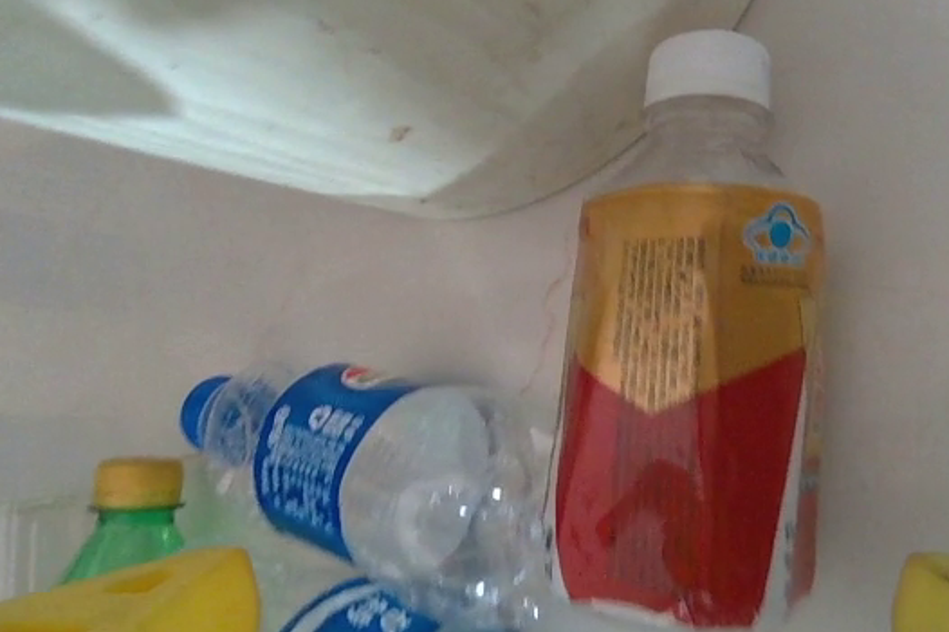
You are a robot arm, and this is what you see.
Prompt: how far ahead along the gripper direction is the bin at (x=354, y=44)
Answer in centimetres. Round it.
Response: 7

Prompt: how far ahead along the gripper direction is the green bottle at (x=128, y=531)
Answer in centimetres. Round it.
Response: 13

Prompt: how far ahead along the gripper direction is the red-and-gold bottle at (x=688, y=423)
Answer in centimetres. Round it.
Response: 5

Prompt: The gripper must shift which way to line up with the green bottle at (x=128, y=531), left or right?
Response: left

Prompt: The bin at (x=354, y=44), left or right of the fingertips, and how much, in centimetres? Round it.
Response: left 4

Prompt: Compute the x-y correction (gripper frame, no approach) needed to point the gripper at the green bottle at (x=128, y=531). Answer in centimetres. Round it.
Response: left 16, down 11

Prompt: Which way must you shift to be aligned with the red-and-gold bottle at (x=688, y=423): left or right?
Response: right

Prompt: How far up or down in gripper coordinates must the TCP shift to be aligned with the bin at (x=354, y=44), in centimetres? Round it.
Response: up 6

